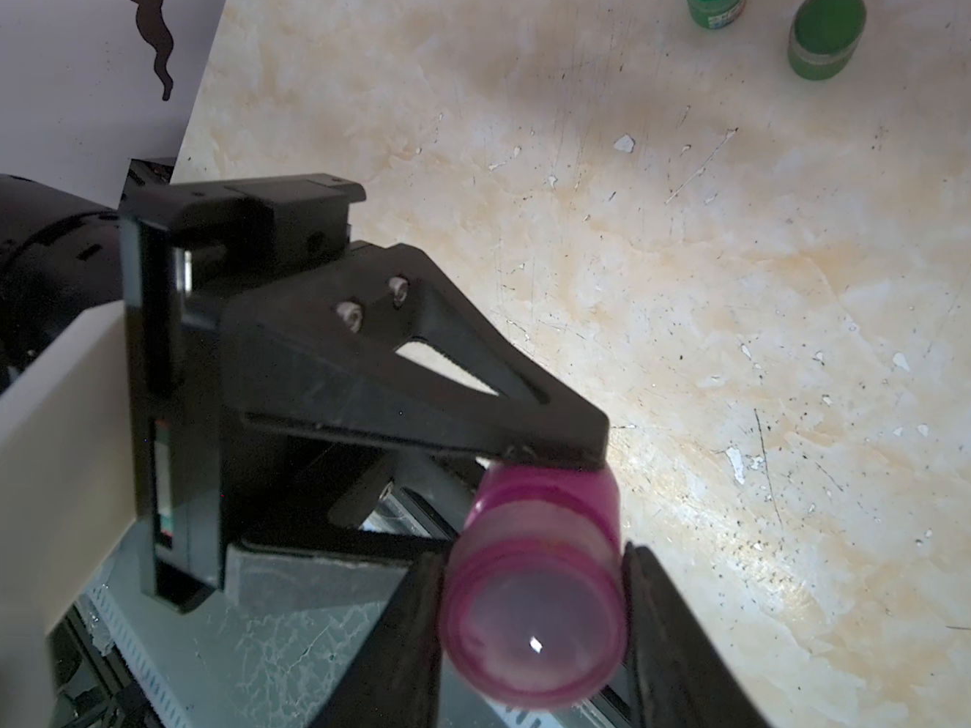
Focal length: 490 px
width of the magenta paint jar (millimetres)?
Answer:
30
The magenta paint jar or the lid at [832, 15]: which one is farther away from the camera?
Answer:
lid
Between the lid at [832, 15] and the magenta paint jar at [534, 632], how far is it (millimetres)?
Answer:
291
